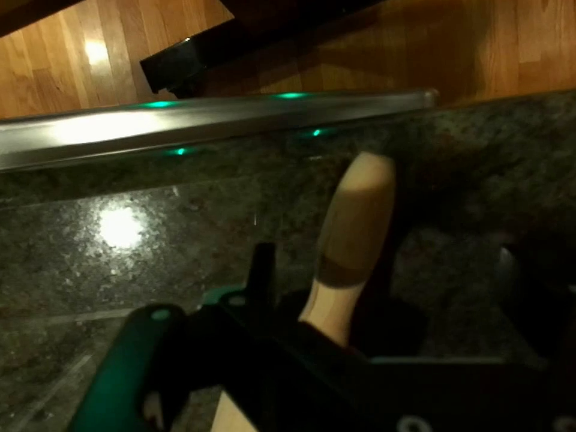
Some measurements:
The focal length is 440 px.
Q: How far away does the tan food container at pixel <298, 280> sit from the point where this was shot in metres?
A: This photo doesn't show any tan food container.
Q: Point to the counter.
A: <45, 281>
